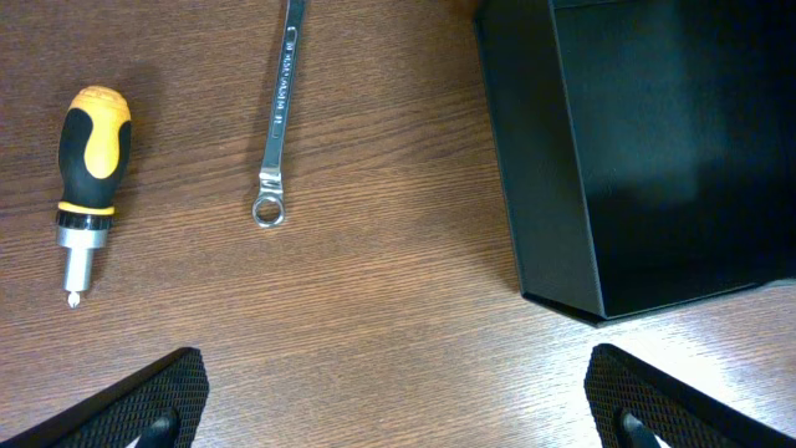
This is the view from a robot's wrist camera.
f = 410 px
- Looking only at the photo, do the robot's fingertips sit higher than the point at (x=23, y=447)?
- Yes
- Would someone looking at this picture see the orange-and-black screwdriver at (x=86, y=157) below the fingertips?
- No
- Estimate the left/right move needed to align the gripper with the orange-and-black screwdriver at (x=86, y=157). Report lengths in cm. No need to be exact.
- 16 cm to the left
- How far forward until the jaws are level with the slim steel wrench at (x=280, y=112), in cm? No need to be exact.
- 16 cm
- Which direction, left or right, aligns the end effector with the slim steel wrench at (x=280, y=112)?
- Left
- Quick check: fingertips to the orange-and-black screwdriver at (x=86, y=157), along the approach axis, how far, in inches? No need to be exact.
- 5 in
